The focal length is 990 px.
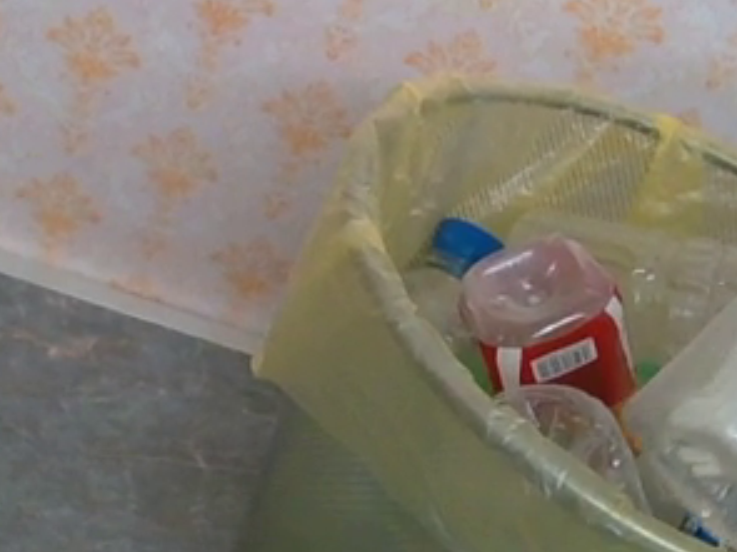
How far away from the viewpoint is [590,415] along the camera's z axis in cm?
33.0

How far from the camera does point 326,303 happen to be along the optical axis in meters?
0.33

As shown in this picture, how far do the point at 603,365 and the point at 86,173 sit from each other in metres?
0.39

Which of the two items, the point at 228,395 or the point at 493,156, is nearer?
the point at 493,156

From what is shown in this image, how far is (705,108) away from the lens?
598mm

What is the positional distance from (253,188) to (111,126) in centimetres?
10.2

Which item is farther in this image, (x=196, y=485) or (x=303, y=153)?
(x=303, y=153)

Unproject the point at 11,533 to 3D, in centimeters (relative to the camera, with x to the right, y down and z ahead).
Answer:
(-18.7, 13.5, 50.9)

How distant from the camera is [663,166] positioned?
47.2 cm

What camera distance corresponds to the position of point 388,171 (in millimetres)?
386

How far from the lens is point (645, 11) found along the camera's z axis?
0.56 metres

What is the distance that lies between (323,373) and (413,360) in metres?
0.05

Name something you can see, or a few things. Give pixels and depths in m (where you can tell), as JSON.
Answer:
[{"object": "clear bottle", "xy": [563, 435]}, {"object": "blue-capped bottle", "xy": [458, 243], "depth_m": 0.463}, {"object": "red-labelled bottle", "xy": [550, 328], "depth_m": 0.384}]

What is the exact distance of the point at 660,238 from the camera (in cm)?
48.6

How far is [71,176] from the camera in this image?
647 millimetres

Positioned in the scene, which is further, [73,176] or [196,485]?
[73,176]

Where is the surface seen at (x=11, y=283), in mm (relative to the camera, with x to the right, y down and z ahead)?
(-240, 5, 641)

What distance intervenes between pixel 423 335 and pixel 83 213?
1.415 feet
